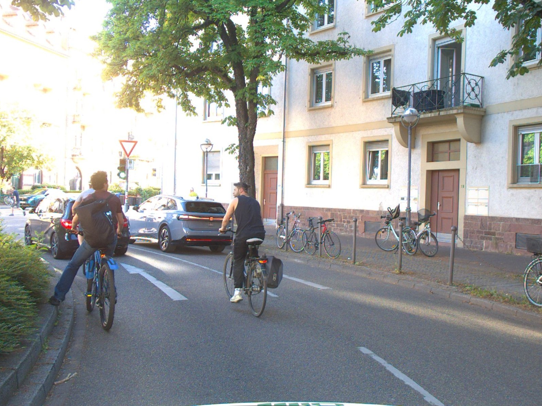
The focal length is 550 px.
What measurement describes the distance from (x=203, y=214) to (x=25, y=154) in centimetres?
3757

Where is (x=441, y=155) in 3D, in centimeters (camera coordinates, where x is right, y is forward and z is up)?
(568, 1815, 150)

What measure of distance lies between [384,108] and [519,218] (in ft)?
21.4

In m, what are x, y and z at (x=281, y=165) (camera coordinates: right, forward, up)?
(0.46, 23.81, 1.54)

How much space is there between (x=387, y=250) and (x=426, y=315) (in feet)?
25.7

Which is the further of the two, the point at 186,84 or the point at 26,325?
the point at 186,84

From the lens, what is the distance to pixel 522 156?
15.1 meters

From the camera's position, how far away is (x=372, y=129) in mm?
19994

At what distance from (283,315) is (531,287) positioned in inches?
156

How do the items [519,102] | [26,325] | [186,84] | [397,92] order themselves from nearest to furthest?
[26,325] → [519,102] → [397,92] → [186,84]

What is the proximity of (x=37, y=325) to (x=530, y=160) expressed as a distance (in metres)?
14.0

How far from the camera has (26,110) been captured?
163 ft

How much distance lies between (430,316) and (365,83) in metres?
14.1

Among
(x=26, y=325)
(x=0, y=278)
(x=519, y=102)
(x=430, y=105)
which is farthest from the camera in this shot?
(x=430, y=105)

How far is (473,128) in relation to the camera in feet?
52.0

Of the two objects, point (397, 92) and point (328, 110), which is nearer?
point (397, 92)

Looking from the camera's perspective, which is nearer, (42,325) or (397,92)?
(42,325)

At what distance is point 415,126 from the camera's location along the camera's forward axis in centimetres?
1819

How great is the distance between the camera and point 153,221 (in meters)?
15.9

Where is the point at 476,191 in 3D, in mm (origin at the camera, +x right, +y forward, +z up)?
(6092, 16235, 335)

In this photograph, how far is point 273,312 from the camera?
7469 millimetres

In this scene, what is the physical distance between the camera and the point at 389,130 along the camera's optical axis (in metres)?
19.4

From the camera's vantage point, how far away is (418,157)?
59.7ft
